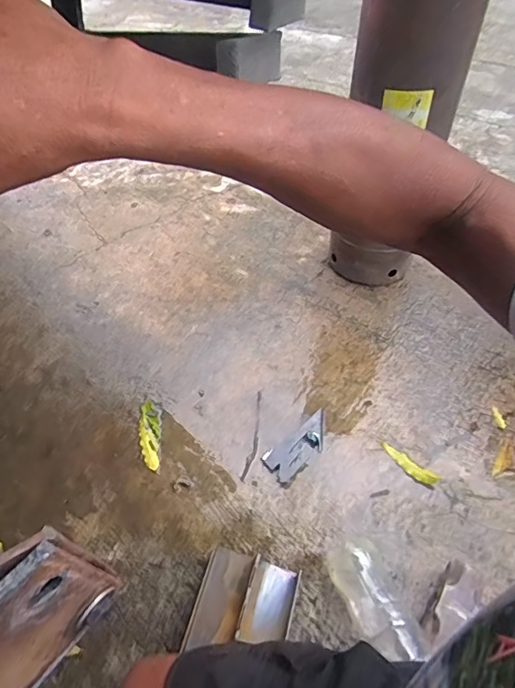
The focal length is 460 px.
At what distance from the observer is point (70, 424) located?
1.031m

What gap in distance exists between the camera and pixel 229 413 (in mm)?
1057

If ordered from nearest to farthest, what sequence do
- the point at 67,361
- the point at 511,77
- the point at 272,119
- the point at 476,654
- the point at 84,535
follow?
the point at 272,119 < the point at 476,654 < the point at 84,535 < the point at 67,361 < the point at 511,77

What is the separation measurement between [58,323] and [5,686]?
110.1 centimetres

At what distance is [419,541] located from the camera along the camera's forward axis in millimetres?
871

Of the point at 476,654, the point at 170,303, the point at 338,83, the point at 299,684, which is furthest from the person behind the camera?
the point at 338,83

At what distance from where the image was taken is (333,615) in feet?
2.604

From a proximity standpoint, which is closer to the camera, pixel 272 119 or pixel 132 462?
pixel 272 119

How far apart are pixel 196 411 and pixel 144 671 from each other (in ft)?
1.672

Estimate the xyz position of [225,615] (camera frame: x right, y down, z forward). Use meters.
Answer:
(-0.053, 0.425, 0.769)

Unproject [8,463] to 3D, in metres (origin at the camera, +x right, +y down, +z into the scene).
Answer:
(-0.522, 0.248, 0.971)

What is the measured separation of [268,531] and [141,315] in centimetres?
66.0

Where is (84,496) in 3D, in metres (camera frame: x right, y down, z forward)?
(-0.344, 0.299, 0.931)

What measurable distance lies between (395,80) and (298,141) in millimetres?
856

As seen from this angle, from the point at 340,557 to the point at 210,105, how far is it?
769mm

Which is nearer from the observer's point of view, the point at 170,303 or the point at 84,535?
the point at 84,535

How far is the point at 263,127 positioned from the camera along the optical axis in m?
0.232

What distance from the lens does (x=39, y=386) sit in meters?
1.116

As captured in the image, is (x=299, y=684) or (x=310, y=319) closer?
(x=299, y=684)

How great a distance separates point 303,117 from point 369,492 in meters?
0.827

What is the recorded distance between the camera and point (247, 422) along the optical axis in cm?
103.4

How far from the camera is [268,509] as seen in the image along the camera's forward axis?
913 mm

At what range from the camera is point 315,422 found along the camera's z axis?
1.008m
